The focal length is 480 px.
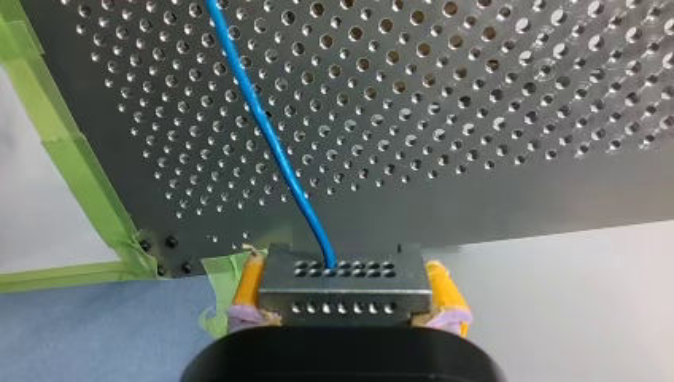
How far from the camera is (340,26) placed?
0.31m

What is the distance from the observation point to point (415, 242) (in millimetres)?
392

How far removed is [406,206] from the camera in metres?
0.37

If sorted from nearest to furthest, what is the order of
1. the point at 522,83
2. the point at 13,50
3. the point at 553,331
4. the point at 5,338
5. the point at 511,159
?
the point at 522,83
the point at 511,159
the point at 13,50
the point at 553,331
the point at 5,338

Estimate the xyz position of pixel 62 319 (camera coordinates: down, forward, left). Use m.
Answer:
(0.144, 0.604, 0.347)

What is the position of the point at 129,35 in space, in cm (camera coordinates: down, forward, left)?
(-11.8, 33.8, 14.7)

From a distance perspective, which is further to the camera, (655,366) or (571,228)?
(655,366)

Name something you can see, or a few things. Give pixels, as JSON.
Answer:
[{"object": "blue cable", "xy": [272, 134]}]

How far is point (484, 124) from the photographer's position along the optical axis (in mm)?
328

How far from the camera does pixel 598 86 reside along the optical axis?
30.2 centimetres

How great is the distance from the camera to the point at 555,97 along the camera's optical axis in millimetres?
310

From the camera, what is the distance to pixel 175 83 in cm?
35.5

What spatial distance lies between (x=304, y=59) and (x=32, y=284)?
0.41 m

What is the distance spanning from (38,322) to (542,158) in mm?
614

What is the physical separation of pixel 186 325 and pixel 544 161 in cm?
45.9

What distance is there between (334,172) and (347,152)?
21 millimetres

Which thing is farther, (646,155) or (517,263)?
(517,263)

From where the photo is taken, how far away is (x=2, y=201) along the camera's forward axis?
0.45 meters
